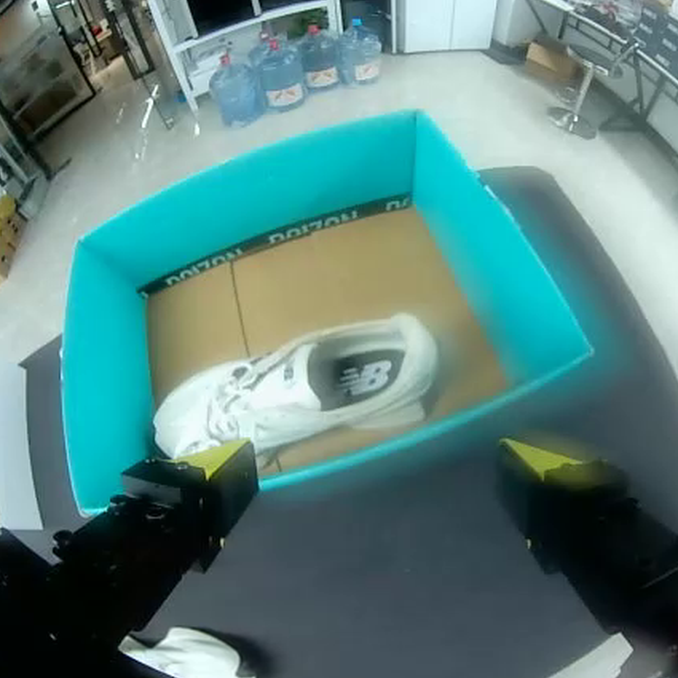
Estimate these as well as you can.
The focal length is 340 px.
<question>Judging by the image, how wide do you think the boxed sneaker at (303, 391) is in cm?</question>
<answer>Looks like 7.3 cm.</answer>
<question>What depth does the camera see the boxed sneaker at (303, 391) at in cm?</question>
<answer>The depth is 22.8 cm.</answer>
